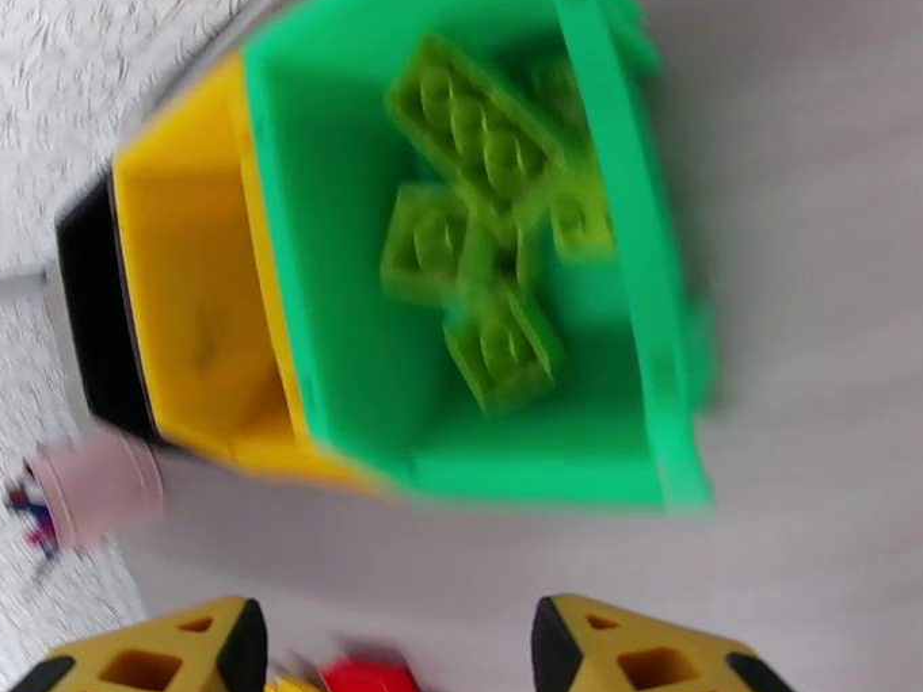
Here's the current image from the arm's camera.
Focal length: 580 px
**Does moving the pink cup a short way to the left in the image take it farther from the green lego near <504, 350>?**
yes

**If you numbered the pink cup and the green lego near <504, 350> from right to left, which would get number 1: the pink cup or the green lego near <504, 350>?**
the green lego

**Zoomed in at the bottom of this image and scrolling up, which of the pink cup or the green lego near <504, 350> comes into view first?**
the pink cup

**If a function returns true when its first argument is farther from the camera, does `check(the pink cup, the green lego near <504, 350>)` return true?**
yes

